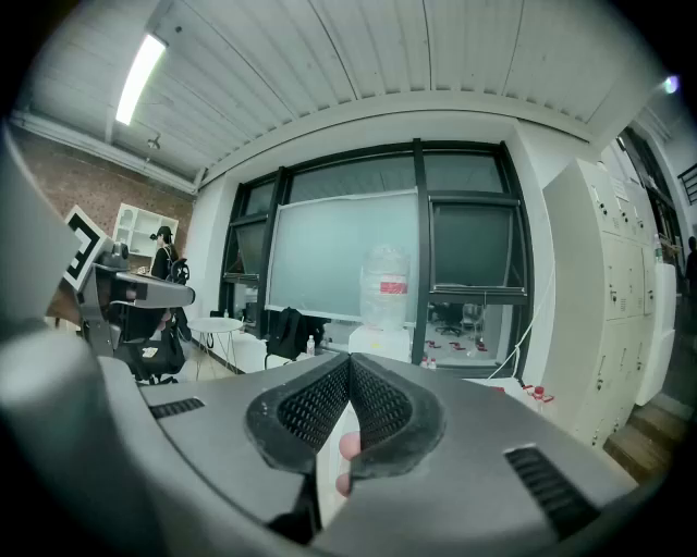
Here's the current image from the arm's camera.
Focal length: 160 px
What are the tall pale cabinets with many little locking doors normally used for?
They are lockers, normally used for storing personal belongings securely.
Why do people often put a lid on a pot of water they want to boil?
To trap heat so it boils faster
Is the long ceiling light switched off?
No, the long ceiling light is glowing brightly.
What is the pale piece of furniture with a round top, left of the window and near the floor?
It is a small white round table with thin legs.
Give the 3D distance separating the bottle at (386, 287) and the spot at pixel (204, 239). Measure in m. Reply in plain English.
The straight-line distance between the bottle at (386, 287) and the spot at pixel (204, 239) is 2.71 m.
